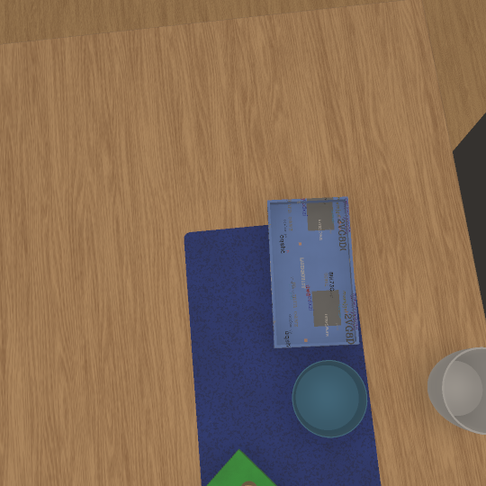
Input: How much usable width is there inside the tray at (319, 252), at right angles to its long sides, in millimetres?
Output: 104 mm
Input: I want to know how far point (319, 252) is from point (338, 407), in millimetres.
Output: 205 mm
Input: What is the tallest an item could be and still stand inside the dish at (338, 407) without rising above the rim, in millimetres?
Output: 31 mm
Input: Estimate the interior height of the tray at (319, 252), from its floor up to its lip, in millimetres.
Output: 12 mm
